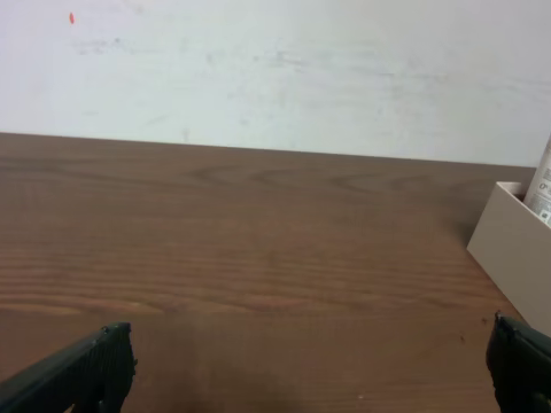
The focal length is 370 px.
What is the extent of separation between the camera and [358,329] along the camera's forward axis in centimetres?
31.3

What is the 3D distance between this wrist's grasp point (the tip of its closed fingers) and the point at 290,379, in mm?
198

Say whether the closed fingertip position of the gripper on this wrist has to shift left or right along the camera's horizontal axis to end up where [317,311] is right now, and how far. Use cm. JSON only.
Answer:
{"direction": "right", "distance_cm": 3.1}

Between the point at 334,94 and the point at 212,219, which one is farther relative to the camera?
the point at 334,94

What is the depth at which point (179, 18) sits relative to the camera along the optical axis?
20.06 inches

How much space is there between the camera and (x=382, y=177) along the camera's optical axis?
574 millimetres

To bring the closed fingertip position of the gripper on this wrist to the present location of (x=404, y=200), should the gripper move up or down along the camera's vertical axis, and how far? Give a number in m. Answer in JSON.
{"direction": "up", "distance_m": 0.043}

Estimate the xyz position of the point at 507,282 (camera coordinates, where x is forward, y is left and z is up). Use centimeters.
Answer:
(35.7, -23.4, -7.7)

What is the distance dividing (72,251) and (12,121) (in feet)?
1.071

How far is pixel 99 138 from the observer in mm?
593

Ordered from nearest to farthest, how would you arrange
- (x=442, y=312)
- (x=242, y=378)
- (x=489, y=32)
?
(x=242, y=378) → (x=442, y=312) → (x=489, y=32)

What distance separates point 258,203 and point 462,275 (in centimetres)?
25.0

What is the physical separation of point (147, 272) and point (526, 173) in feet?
2.163

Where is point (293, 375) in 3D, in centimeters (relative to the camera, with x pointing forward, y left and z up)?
(27.3, -1.3, -12.5)

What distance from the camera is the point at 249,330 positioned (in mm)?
305

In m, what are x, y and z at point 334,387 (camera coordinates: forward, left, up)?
(0.267, -0.043, -0.131)

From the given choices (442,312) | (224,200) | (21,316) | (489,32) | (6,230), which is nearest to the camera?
(21,316)

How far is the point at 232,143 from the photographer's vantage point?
61.2cm

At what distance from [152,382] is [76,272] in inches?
5.50

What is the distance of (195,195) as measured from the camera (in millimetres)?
476

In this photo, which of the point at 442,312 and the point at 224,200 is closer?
the point at 442,312

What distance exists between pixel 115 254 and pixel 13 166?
237 mm

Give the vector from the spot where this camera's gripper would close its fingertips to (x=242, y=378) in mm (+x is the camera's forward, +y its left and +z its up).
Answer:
(173, 29, -89)

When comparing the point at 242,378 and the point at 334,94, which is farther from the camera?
the point at 334,94

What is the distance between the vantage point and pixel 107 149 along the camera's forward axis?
0.562 meters

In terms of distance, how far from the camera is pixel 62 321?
0.979 ft

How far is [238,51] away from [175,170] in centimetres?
19.2
